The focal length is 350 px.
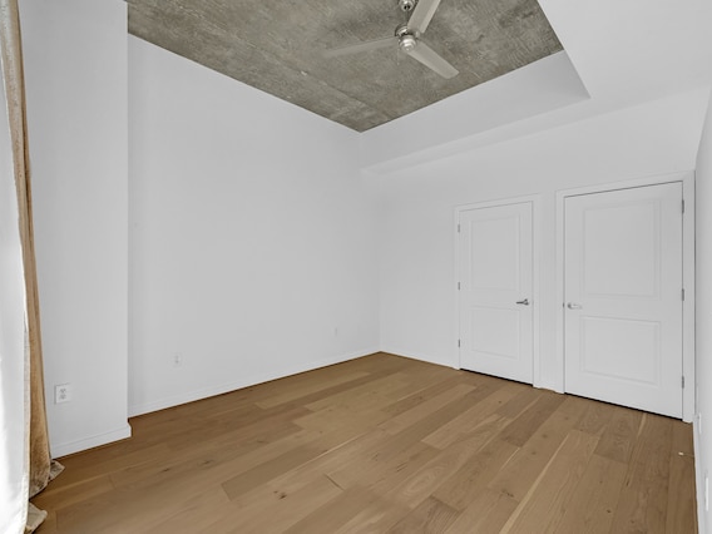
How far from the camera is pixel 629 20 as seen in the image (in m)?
2.06

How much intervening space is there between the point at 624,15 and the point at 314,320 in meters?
3.82

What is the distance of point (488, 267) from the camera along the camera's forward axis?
167 inches

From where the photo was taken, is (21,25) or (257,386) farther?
(257,386)

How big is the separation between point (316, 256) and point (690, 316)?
367 centimetres

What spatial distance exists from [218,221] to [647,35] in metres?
3.57

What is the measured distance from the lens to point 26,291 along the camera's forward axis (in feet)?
6.15

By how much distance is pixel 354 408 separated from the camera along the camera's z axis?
323 cm

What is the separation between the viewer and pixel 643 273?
322 centimetres

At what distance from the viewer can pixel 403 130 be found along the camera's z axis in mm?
4471

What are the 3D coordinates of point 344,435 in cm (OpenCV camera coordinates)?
(-10, 130, 271)

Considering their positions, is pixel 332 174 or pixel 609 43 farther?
pixel 332 174

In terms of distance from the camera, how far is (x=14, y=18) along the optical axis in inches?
75.1

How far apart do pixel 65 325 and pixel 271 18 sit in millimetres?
2730

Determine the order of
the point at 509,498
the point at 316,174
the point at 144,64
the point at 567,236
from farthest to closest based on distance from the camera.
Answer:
the point at 316,174, the point at 567,236, the point at 144,64, the point at 509,498

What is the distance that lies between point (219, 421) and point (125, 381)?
79cm

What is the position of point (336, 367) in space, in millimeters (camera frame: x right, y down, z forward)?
(-257, 1301, 4514)

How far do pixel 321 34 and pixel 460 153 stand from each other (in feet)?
7.06

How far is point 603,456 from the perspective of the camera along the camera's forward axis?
244 cm

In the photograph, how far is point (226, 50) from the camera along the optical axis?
3.16 m

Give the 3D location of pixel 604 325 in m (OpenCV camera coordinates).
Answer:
(2.38, 0.56, 3.43)

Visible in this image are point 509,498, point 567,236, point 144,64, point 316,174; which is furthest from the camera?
point 316,174

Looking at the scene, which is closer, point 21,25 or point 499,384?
point 21,25
